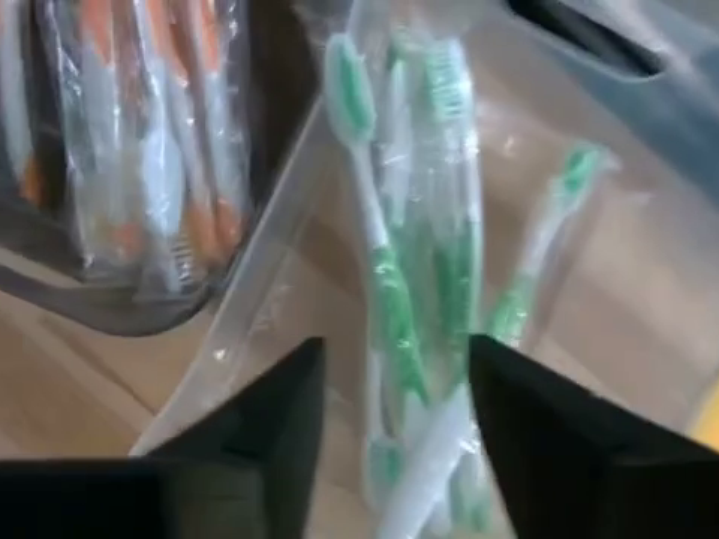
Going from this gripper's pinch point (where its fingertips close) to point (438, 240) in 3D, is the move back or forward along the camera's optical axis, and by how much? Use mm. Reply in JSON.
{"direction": "forward", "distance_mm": 69}

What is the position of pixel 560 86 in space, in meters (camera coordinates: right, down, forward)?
(0.088, -0.080, 0.211)

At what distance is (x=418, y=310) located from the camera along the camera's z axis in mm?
179

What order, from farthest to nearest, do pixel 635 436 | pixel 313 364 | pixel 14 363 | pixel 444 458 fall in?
pixel 14 363
pixel 444 458
pixel 313 364
pixel 635 436

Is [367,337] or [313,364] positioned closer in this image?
[313,364]

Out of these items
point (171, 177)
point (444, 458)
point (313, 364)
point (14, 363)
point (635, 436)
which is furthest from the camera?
point (14, 363)

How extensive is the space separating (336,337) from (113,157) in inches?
4.31

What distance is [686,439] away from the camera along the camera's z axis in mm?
61

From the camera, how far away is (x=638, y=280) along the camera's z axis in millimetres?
217

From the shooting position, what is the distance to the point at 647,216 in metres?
0.216

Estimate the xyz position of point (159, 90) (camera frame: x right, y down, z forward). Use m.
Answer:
(-0.062, -0.055, 0.149)

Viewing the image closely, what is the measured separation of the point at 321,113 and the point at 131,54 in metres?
0.081

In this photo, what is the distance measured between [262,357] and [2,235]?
11.8cm

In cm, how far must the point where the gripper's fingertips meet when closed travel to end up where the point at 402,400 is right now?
7.6

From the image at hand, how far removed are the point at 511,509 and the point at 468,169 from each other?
122 mm

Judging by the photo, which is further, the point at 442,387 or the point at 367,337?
the point at 367,337

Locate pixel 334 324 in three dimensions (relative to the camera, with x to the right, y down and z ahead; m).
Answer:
(-0.011, 0.023, 0.208)

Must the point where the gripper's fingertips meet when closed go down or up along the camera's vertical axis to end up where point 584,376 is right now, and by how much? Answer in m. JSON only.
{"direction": "down", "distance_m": 0.029}

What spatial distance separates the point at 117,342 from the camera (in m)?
0.202

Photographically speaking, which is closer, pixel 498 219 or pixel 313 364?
pixel 313 364

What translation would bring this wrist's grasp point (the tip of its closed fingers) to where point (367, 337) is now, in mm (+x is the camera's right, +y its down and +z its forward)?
(-7, 10, 98)

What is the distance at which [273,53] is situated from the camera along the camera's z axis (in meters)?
0.206

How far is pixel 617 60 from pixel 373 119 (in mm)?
117

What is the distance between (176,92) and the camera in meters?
0.151

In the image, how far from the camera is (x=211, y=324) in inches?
8.05

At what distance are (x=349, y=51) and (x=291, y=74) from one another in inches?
2.48

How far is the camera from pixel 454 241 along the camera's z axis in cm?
17.8
